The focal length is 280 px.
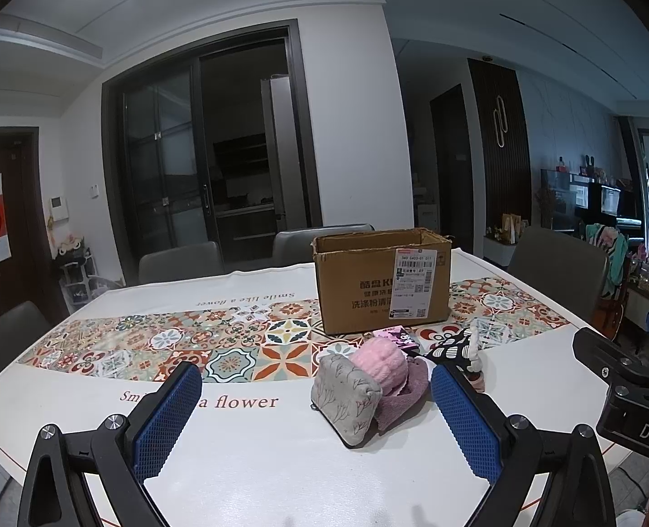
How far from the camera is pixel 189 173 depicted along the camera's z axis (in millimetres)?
1681

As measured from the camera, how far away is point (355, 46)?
137.6 centimetres

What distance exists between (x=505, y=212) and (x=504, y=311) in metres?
2.554

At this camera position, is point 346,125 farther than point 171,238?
No

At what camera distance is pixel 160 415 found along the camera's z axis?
0.069 meters

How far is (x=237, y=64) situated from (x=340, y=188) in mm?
1518

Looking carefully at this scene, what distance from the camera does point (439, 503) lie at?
6.41 inches

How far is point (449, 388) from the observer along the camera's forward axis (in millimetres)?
91

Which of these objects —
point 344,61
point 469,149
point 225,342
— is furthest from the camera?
point 469,149

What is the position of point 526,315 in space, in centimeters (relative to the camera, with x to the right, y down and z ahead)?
(40.6, 9.5, 44.3)

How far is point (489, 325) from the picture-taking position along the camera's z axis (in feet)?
1.427

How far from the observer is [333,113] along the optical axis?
4.955ft

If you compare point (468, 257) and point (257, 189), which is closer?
point (468, 257)

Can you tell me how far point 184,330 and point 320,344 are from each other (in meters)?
0.311

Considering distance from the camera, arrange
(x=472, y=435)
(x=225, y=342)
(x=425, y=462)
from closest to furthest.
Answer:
(x=472, y=435), (x=425, y=462), (x=225, y=342)

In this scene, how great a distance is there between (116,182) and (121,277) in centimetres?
73.1

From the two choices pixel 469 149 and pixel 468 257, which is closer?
pixel 468 257

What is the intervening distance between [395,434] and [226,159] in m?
3.908

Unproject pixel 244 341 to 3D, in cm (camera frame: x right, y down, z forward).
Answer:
(-14.8, 14.3, 48.4)

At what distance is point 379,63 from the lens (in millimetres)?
1415

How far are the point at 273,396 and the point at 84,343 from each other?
1.851 ft

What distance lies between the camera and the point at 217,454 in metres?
0.241

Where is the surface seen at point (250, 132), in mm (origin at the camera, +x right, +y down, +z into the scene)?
(-980, -1782, 3363)
